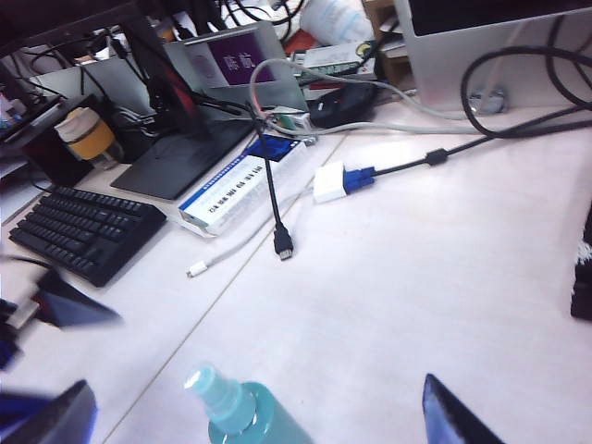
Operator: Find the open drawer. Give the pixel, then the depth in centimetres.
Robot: I can't find the open drawer in this picture.
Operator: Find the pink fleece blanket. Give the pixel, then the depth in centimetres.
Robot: I don't see a pink fleece blanket.
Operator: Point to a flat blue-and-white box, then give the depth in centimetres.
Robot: x=242, y=183, 58.3 centimeters
